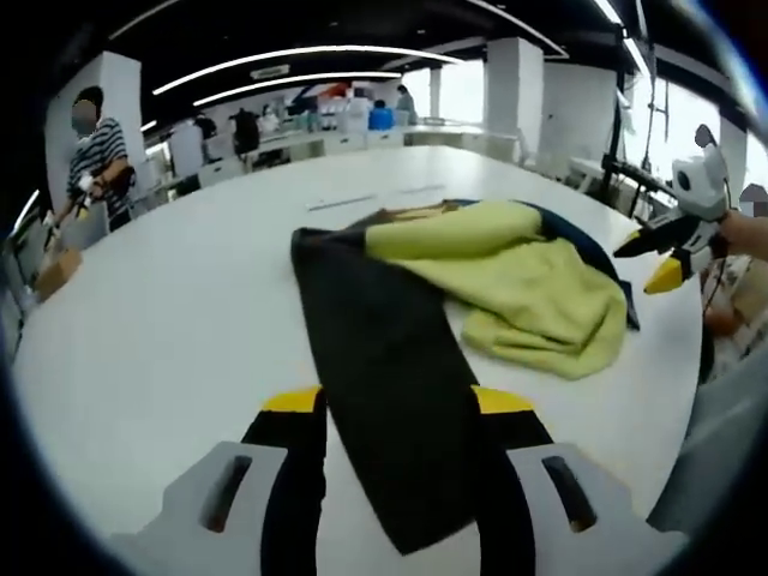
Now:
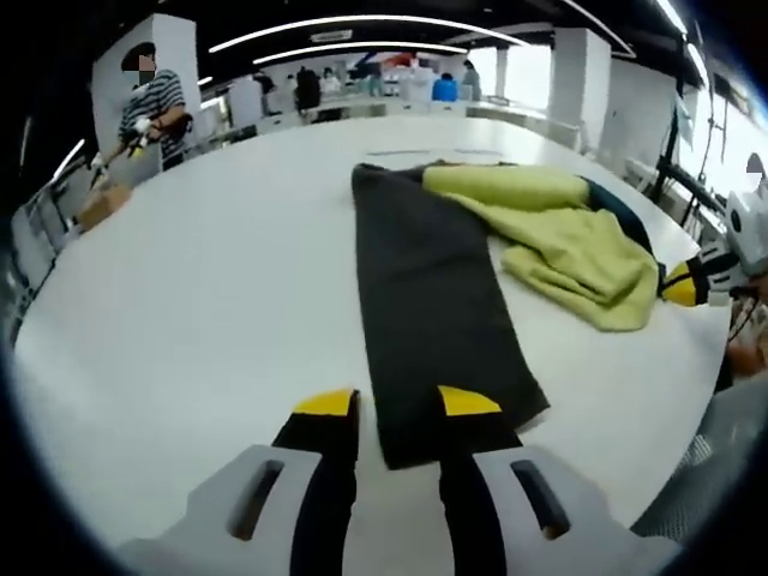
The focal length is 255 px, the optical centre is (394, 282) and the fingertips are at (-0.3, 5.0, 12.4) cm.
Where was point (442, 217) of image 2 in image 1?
[391, 291]
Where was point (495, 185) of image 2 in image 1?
[442, 238]
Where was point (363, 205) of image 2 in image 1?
[306, 286]
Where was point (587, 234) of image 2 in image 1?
[546, 274]
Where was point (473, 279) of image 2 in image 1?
[434, 363]
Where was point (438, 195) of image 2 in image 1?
[383, 262]
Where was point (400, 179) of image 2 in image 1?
[341, 247]
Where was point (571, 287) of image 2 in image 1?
[538, 345]
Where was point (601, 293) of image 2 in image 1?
[570, 343]
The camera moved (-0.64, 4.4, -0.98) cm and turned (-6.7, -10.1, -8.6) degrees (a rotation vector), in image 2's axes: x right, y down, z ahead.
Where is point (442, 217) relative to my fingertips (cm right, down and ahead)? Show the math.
In image 1: (391, 291)
Lens distortion: small
With the camera's turn undone = (391, 291) rotated by (6.7, 10.1, 8.6) degrees = (437, 264)
Disparity in y = 264 - 217 = 47 px
Pixels from centre = 264 - 282 = -18 px
Depth = (focal length * move down - pixels from centre * move ahead) / disparity = (255 * 4.4 - (-18) * (-0.98)) / 47 = (1122 - 17.64) / 47 = 1104.36 / 47 = 23.5 cm
Right of the camera ≈ 4.5 cm
Down from the camera ≈ -6.2 cm
Offset = (right, down, depth) - fingertips = (4.5, -6.2, 23.5) - (-0.3, 5.0, 12.4) = (4.8, -11.2, 11.1) cm
Between the fingers? no
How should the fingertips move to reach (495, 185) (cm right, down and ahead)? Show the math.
In image 1: (442, 238)
Lens distortion: too large to triangulate
Depth by eye ≈ 26.2 cm
Right of the camera ≈ 11.6 cm
Down from the camera ≈ -11.2 cm
Offset = (right, down, depth) - fingertips = (11.6, -11.2, 26.2) - (-0.3, 5.0, 12.4) = (11.9, -16.2, 13.8) cm
Between the fingers? no
